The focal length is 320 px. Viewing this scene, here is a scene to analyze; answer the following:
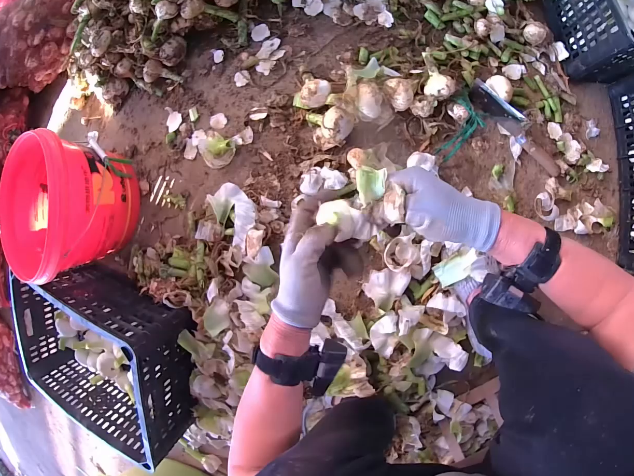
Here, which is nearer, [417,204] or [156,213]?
[417,204]

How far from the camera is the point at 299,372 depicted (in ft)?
1.074

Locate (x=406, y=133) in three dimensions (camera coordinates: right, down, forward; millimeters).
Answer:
(148, -178, 506)

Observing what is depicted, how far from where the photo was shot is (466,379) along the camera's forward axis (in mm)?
528

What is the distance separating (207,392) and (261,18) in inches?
28.48

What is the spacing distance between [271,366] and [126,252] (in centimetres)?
46.3

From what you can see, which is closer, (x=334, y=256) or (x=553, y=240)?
(x=553, y=240)

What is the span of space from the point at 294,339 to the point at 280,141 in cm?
35.1

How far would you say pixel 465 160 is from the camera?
0.500m

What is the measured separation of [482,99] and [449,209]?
0.331 m

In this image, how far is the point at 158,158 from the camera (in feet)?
1.876

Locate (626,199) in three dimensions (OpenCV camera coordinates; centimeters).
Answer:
(62.4, -8.3, 41.5)

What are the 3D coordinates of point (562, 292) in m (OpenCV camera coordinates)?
(0.245, 0.056, 0.248)

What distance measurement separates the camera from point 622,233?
0.428 metres

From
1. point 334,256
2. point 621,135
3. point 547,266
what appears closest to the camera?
point 547,266

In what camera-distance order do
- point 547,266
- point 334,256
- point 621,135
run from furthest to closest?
point 621,135
point 334,256
point 547,266

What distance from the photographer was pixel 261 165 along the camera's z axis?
547mm

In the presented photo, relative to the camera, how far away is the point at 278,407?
0.305 meters

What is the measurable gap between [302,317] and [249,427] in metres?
0.144

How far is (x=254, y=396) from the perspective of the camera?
12.15 inches

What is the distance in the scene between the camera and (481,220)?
0.877 feet

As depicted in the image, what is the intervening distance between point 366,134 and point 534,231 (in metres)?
0.330

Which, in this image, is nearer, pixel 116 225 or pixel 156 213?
pixel 116 225
